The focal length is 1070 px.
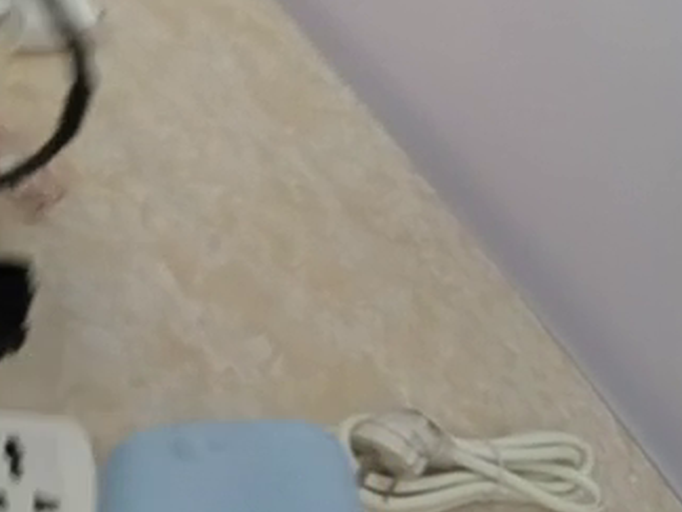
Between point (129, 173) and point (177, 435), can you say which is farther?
point (129, 173)

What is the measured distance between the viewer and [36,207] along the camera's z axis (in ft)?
1.543

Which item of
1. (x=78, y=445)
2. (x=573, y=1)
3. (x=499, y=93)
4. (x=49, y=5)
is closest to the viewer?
(x=78, y=445)

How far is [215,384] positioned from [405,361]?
125 millimetres

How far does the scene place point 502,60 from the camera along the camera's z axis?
24.97 inches

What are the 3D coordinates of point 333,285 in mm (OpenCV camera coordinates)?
(-4, 15, 563)

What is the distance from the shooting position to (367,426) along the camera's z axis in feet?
1.722

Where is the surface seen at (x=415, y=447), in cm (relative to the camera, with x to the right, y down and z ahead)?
(3.8, 9.6, 53.7)

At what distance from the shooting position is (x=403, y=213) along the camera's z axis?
63.3 cm

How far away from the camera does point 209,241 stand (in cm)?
52.5

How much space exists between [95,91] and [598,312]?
338mm

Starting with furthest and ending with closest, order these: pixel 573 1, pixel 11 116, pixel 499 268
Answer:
pixel 499 268 → pixel 573 1 → pixel 11 116

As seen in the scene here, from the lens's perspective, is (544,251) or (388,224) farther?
(544,251)

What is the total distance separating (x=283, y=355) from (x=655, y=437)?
289mm

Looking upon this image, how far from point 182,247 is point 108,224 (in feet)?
0.129

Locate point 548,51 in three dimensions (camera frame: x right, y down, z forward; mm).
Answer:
(121, -118, 618)

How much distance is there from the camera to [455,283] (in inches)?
24.75

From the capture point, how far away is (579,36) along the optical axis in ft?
1.982

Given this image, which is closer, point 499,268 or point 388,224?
point 388,224

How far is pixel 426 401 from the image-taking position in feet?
1.841

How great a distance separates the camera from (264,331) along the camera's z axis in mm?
516

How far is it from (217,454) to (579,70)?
54.9 cm

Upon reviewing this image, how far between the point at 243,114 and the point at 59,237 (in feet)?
0.514
